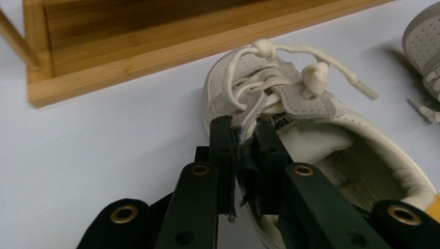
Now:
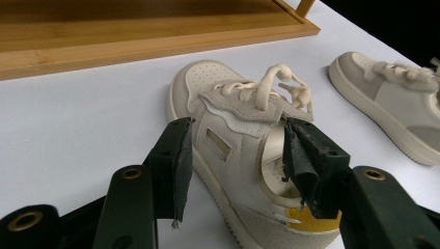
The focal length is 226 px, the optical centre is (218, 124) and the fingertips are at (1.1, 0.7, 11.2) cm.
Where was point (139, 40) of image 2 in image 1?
[202, 38]
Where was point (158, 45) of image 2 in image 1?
[220, 40]
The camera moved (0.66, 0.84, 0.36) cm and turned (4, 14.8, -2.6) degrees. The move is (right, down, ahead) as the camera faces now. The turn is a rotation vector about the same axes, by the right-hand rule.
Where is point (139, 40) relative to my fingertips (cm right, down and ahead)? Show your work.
Same point in image 1: (202, 38)
Lens distortion: small
With the camera's turn undone = (202, 38) rotated by (-4, -14.8, 2.6) degrees = (146, 50)
Parallax in y = 50 - 40 = 10 px
Pixels from centre = 50 - 124 = -74 px
Depth = (focal length × move down - pixels from centre × move ahead) / parallax = (226 × 0.84 - (-74) × 0.36) / 10 = (189.84 - (-26.64)) / 10 = 216.48 / 10 = 21.6 cm
Right of the camera = (x - centre x) × depth / focal length = (139 - 218) × 21.6 / 226 = -7.6 cm
Down from the camera = (y - centre y) × depth / focal length = (40 - 124) × 21.6 / 226 = -8.0 cm
Offset = (right, down, depth) - fingertips = (-7.6, -8.0, 21.6) - (1.1, 0.7, 11.2) = (-8.7, -8.7, 10.4) cm
Would closing now pinch that exact spot? no
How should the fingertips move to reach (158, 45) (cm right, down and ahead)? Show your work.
Same point in image 1: (220, 40)
Lens distortion: small
With the camera's turn undone = (220, 40) rotated by (-4, -14.8, 2.6) degrees = (165, 54)
Parallax in y = 54 - 45 = 9 px, too small to triangulate
Estimated depth ≈ 22.8 cm
Right of the camera = (x - centre x) × depth / focal length = (158 - 218) × 22.8 / 226 = -6.1 cm
Down from the camera = (y - centre y) × depth / focal length = (45 - 124) × 22.8 / 226 = -8.0 cm
Offset = (right, down, depth) - fingertips = (-6.1, -8.0, 22.8) - (1.1, 0.7, 11.2) = (-7.2, -8.7, 11.6) cm
Would closing now pinch that exact spot? no
